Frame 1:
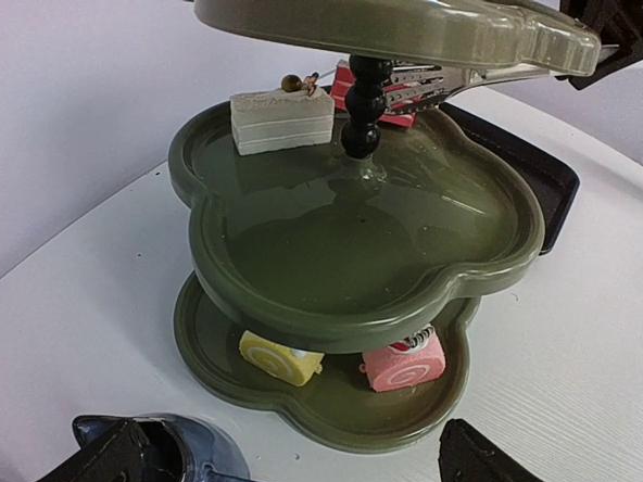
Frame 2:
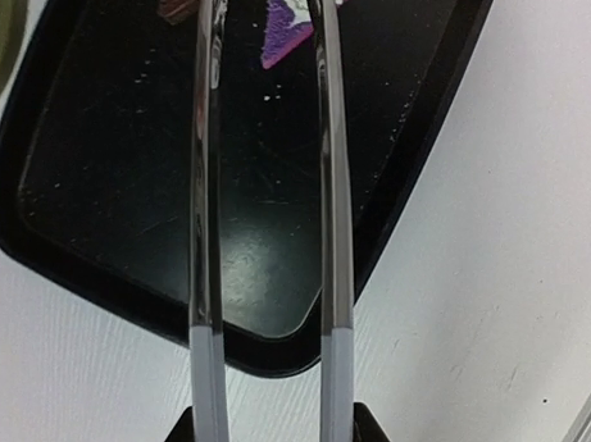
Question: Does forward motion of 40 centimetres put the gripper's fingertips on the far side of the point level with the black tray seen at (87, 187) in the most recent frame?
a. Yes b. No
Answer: a. Yes

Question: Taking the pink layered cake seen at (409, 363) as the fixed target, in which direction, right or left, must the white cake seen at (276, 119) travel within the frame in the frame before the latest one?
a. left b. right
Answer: b. right

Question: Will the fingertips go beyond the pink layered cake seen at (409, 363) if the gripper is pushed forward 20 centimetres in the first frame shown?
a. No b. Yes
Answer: b. Yes

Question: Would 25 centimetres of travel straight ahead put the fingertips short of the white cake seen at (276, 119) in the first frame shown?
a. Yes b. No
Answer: b. No

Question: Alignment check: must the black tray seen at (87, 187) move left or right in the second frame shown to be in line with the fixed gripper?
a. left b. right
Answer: b. right

